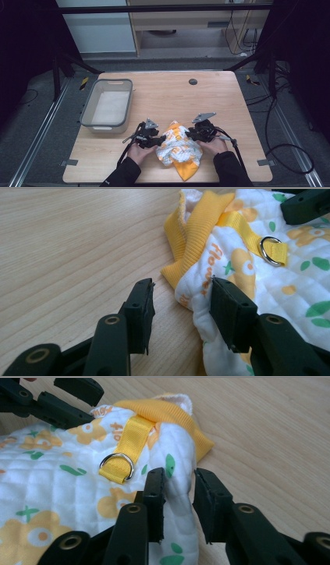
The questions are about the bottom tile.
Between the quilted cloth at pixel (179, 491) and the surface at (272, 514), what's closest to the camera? It looks like the quilted cloth at pixel (179, 491) is nearer.
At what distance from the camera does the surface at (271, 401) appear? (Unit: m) Roughly 0.177 m from the viewpoint.
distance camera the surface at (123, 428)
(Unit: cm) Roughly 12.3 cm.
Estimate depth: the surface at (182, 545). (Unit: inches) 3.2 in or so.
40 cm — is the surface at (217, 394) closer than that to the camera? yes
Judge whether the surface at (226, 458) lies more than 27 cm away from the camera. no
